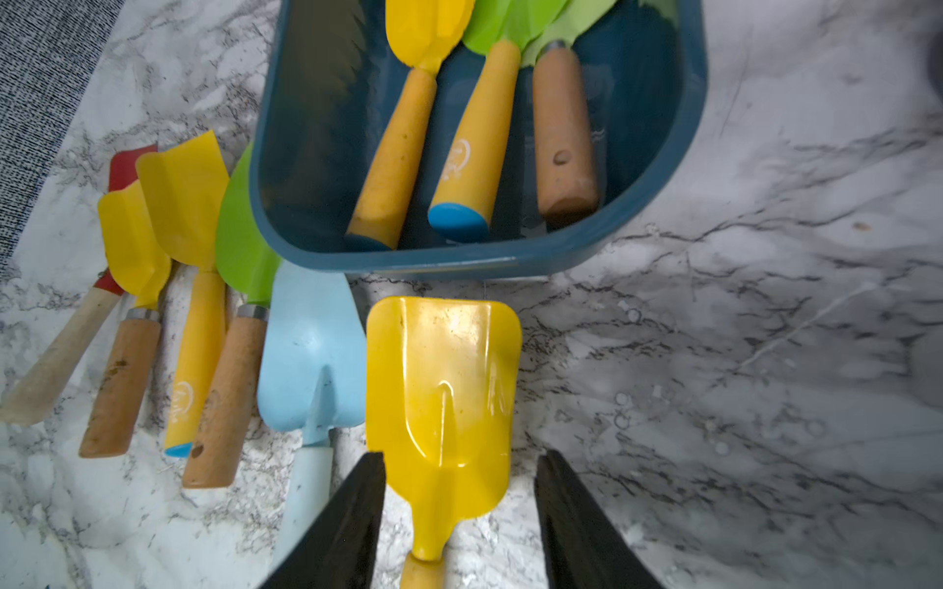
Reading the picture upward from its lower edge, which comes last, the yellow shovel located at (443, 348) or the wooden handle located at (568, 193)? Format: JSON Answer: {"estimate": "the wooden handle"}
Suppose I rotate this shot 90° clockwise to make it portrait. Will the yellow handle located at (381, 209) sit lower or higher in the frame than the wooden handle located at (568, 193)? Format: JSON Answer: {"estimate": "higher"}
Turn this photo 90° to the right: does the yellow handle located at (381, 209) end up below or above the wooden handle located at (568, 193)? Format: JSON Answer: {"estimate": "above"}
